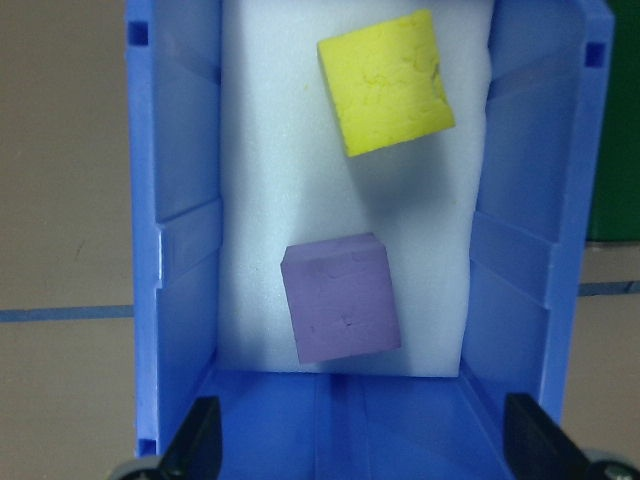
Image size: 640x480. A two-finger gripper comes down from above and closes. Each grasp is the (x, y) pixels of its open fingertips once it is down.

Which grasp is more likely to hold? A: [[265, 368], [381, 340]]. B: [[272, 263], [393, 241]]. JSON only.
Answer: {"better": "B", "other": "finger_hits_object"}

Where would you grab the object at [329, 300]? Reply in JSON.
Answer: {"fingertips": [[275, 302], [405, 279]]}

